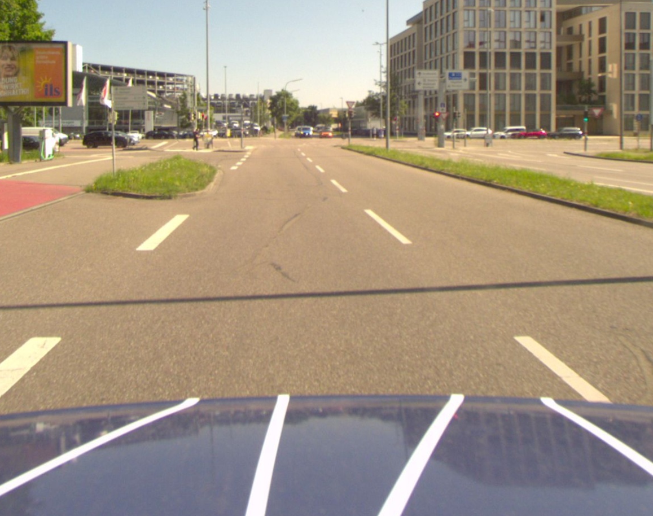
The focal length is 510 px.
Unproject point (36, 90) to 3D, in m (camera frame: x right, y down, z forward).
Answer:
(-12.48, -6.99, 20.05)

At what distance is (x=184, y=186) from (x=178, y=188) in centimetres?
20

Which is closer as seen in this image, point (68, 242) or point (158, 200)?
point (68, 242)

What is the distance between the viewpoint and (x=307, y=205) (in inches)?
459

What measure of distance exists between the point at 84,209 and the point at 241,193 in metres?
4.03

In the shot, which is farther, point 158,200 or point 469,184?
point 469,184

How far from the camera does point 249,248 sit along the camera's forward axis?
748 centimetres

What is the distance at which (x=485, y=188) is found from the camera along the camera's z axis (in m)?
13.3

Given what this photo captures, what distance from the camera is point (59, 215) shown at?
10533 millimetres

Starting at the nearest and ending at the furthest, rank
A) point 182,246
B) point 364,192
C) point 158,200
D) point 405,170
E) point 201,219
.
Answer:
point 182,246 → point 201,219 → point 158,200 → point 364,192 → point 405,170

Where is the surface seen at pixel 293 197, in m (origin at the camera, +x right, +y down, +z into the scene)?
(-0.89, -1.55, 12.97)

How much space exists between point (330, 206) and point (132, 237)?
4486mm

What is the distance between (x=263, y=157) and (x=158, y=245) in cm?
2243

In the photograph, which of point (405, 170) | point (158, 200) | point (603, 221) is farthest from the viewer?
point (405, 170)

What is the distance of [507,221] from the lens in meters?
9.19

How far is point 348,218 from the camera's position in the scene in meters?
9.78

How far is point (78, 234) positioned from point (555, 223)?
8005mm

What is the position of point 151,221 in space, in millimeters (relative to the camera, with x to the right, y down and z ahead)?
(-3428, -701, 9822)

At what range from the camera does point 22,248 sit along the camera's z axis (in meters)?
7.68

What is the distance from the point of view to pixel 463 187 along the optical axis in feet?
45.8

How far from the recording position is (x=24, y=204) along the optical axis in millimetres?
11835

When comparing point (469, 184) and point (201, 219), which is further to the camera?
point (469, 184)

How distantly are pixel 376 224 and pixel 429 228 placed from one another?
2.95ft
